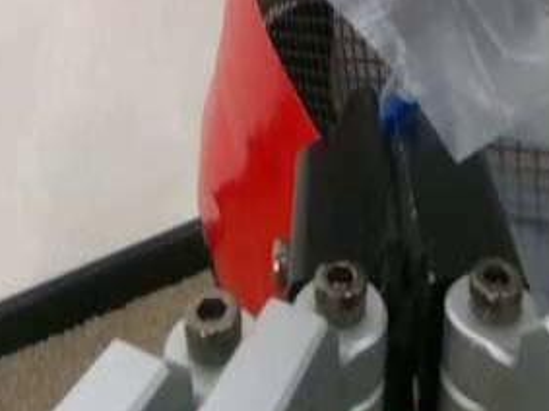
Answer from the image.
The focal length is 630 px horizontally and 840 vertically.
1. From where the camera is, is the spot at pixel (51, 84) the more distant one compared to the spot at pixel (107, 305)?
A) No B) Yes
A) No
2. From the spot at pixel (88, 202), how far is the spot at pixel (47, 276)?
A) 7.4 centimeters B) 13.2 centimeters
A) 7.4 centimeters
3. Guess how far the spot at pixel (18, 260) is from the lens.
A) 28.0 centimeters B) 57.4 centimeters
B) 57.4 centimeters
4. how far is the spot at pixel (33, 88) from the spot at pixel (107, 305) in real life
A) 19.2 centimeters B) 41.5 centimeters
A) 19.2 centimeters
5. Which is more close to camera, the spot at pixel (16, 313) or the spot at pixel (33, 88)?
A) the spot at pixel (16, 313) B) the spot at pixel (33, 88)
B) the spot at pixel (33, 88)
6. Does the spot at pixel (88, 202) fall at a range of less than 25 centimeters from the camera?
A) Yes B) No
B) No
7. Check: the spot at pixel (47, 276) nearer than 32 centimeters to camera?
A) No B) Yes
A) No
